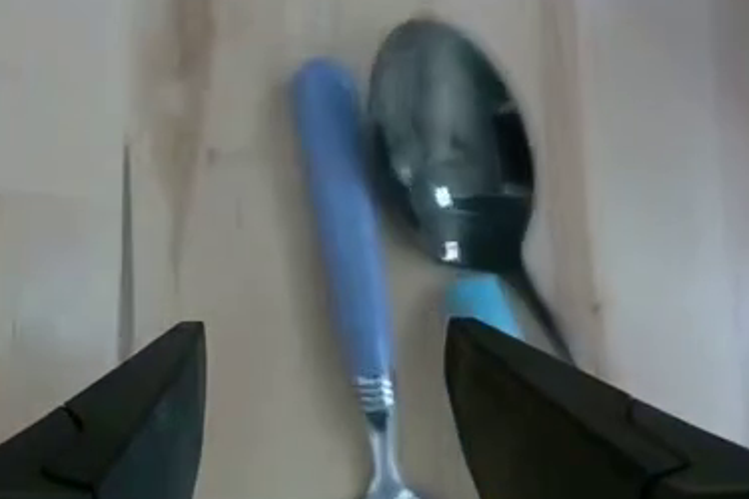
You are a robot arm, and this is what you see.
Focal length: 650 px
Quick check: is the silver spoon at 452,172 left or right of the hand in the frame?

right

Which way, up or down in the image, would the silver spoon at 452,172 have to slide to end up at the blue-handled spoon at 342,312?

down

